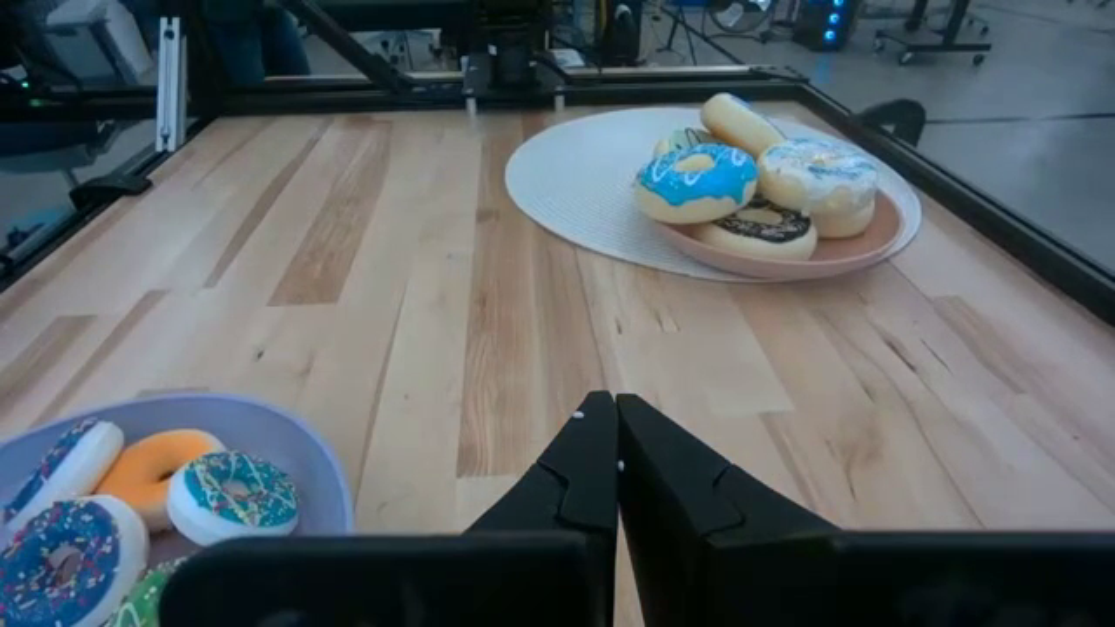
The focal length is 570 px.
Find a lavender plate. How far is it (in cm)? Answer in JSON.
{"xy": [256, 429], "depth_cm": 26.3}
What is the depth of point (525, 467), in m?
0.267
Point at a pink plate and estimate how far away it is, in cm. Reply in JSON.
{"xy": [842, 255], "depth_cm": 39.9}
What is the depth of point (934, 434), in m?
0.282
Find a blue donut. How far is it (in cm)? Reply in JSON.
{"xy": [75, 525], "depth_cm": 20.5}
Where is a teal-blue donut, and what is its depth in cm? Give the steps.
Location: (722, 182)
Edge pixels: (640, 177), (756, 174)
Apparent size = sqrt((756 - 640)**2 + (177 - 174)**2) = 116 px
Actual size ~ 7.8 cm
Distance = focal length * actual size / apparent size = 570 * 7.8 / 116 = 38.3 cm
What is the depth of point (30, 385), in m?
0.310
